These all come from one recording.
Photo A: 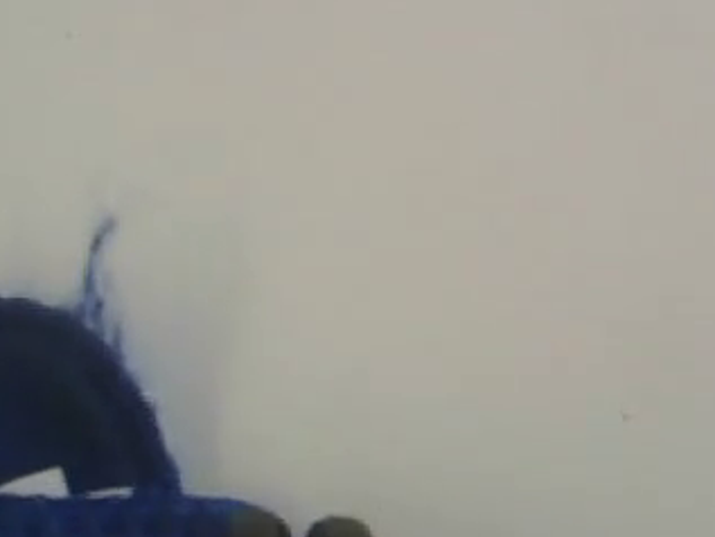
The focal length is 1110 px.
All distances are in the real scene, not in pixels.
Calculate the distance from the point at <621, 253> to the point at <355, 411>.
approximately 0.035 metres
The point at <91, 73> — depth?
approximately 0.146 metres
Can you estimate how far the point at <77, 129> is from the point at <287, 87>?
approximately 0.028 metres
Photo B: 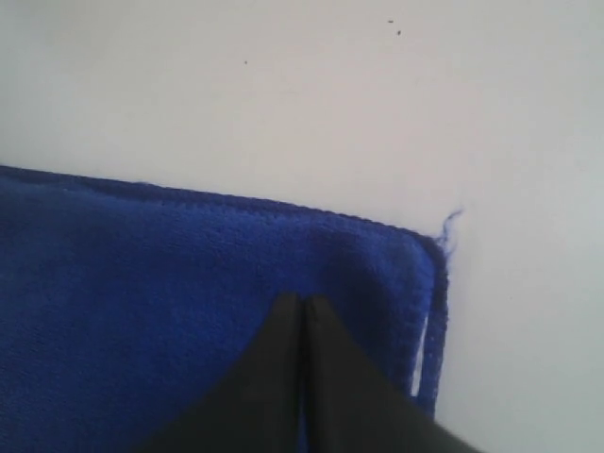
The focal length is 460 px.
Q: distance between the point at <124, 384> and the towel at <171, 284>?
approximately 0.034 metres
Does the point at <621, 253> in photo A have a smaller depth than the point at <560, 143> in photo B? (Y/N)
Y
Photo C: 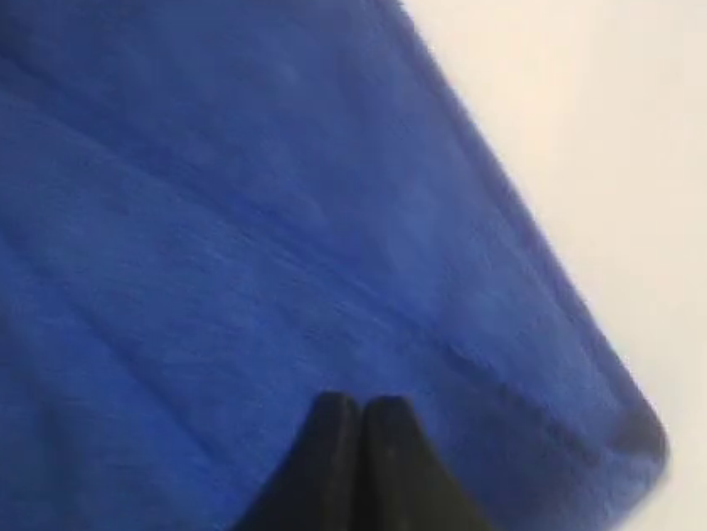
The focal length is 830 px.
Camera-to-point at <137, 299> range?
approximately 0.190 metres
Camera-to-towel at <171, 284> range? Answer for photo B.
approximately 0.159 metres
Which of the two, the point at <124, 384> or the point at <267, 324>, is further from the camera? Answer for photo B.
the point at <124, 384>
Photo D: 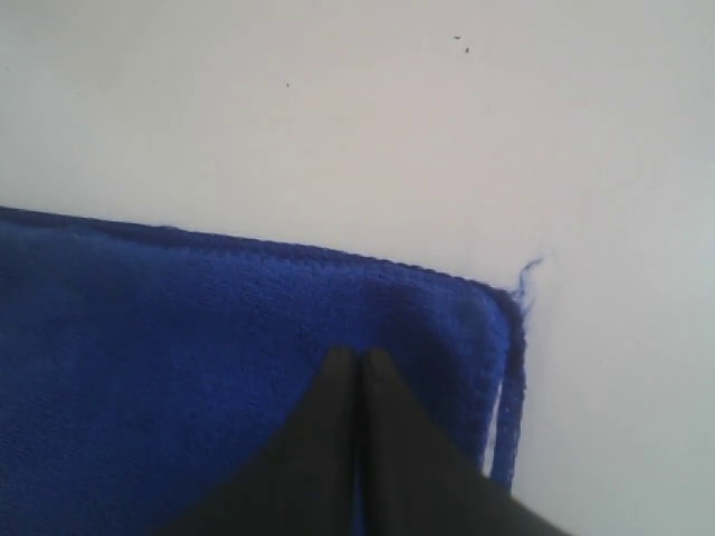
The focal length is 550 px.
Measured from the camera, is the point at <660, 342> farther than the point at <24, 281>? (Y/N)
N
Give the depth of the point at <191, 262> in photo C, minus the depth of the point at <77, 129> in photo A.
0.045 metres
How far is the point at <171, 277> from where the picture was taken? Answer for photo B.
approximately 0.160 metres
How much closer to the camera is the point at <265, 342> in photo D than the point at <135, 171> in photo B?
0.029 metres
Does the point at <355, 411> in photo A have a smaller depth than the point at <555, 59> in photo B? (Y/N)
Y
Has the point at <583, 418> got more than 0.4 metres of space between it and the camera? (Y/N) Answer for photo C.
N
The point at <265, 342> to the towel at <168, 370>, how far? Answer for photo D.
approximately 0.029 metres
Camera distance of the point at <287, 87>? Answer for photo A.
approximately 0.141 metres
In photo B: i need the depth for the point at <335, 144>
approximately 0.179 metres
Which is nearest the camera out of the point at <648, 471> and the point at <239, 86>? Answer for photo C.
the point at <239, 86>
